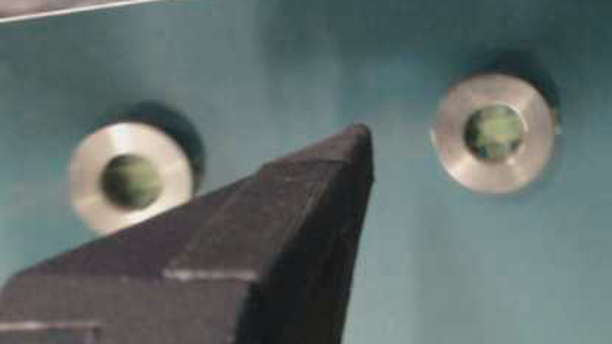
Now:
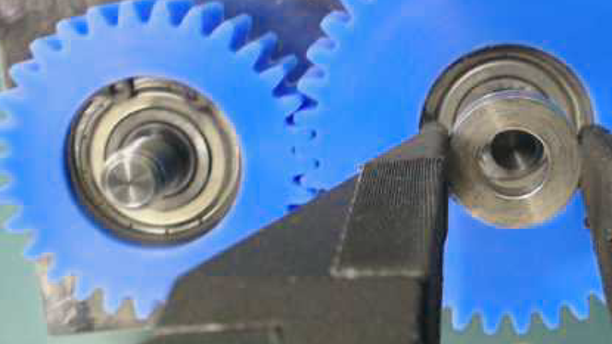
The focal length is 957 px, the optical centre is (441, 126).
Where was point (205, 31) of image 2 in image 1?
out of view
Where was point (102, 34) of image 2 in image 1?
out of view
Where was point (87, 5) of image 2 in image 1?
out of view
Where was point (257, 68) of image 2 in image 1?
out of view
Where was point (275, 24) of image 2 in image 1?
out of view
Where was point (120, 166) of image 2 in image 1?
out of view
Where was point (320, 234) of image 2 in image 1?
on the gripper
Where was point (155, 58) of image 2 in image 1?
out of view
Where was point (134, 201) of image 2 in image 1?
out of view
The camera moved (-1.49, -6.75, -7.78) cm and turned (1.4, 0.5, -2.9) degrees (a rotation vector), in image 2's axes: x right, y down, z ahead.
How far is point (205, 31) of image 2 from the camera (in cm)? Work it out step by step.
Same point in image 1: out of view, so can't triangulate
Estimated depth ~ 18.1 cm
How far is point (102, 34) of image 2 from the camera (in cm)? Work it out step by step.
Same point in image 1: out of view, so can't triangulate
Estimated depth ~ 17.7 cm
